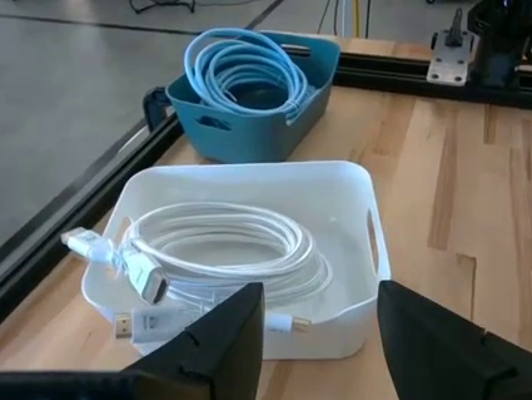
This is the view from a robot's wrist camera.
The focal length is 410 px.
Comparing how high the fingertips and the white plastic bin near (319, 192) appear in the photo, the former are lower.
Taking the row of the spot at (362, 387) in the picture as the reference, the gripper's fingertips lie above it.
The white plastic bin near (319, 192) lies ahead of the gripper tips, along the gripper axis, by 0.23 m.
